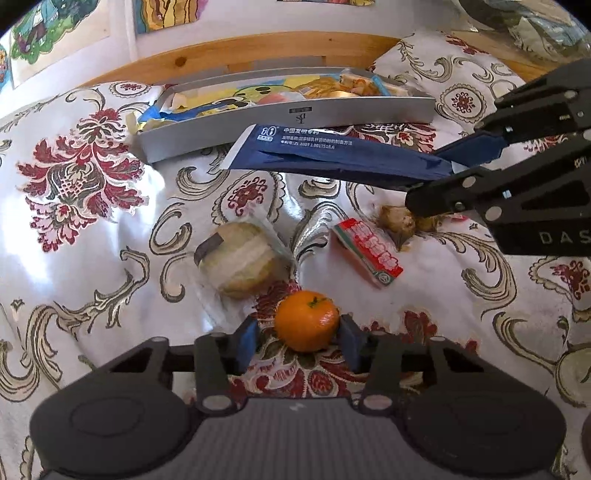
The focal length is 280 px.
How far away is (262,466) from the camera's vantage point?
0.040 metres

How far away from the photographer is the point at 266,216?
0.642 feet

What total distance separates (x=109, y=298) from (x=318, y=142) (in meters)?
0.171

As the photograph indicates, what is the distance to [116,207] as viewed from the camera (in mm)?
205

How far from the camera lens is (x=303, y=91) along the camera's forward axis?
30.0cm

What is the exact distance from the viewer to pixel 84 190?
0.191 metres

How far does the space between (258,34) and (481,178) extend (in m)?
0.489

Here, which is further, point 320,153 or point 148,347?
point 320,153

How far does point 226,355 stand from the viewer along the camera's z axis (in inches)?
3.75

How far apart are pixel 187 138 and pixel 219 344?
0.722ft

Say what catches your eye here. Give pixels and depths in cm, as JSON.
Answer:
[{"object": "bed", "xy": [92, 229], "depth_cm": 17.8}, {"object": "mandarin", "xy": [307, 320], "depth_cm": 14.0}, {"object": "round wrapped pastry", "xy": [239, 260], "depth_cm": 16.6}, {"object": "red-and-white candy pack", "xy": [369, 251], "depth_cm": 20.1}, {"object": "brownish snack", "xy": [403, 222], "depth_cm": 21.1}]

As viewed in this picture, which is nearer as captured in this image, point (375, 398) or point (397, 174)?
point (375, 398)

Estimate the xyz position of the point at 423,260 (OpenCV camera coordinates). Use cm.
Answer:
(9.8, 0.3, 19.7)

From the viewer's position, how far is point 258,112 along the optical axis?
0.779 ft

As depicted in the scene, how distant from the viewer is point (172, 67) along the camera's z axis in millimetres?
350

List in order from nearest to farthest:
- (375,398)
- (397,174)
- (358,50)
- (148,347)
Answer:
(375,398)
(148,347)
(397,174)
(358,50)

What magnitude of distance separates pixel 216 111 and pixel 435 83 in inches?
13.38

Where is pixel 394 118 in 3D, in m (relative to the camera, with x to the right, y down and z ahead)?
(0.112, -0.161, 0.277)
